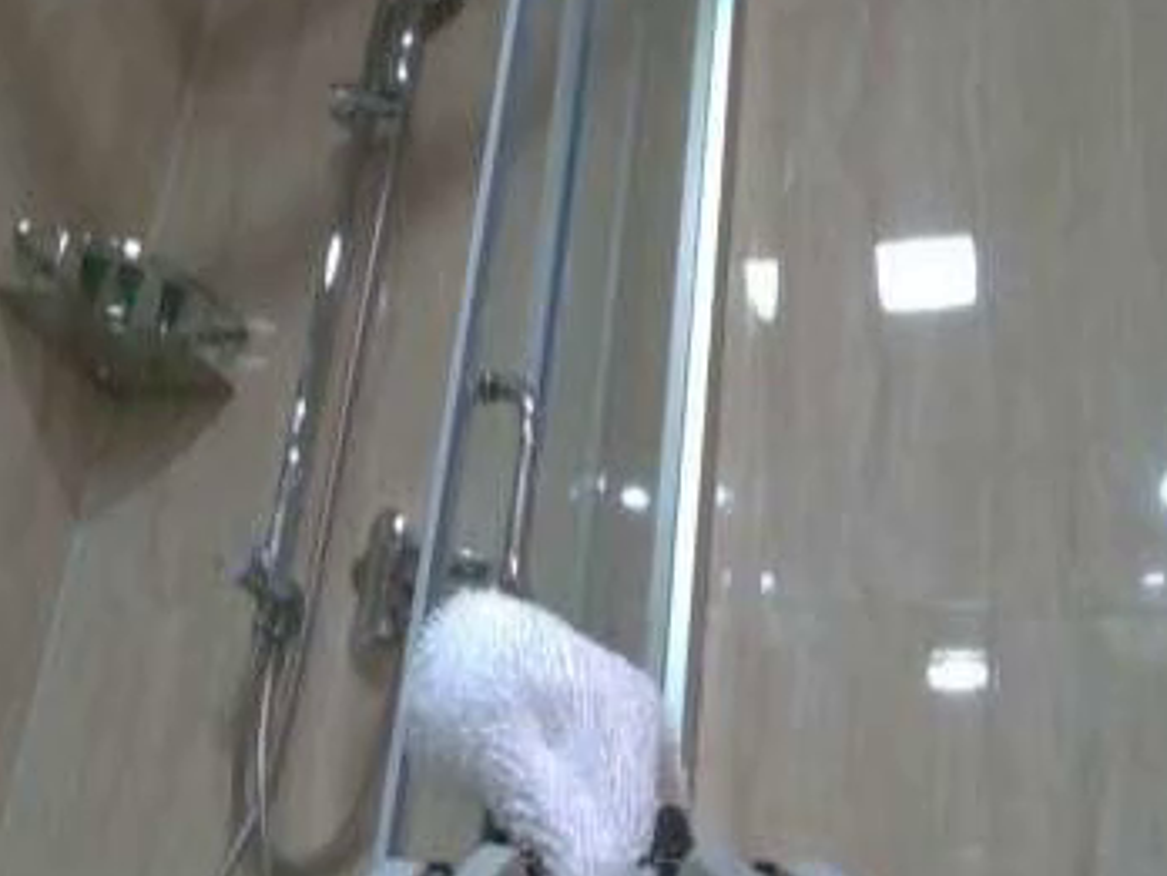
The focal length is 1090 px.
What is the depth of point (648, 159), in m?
1.139
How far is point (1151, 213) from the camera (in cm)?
109.6
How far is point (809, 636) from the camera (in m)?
1.081
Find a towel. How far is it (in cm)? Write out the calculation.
Position in the image: (524, 713)
Opposite edges: (490, 813), (655, 687)
Apparent size = sqrt((655 - 490)**2 + (813 - 687)**2) = 208 px
Real size ~ 3.9 cm
Distance from the camera = focal length * real size / apparent size = 1090 * 3.9 / 208 = 20.4 cm
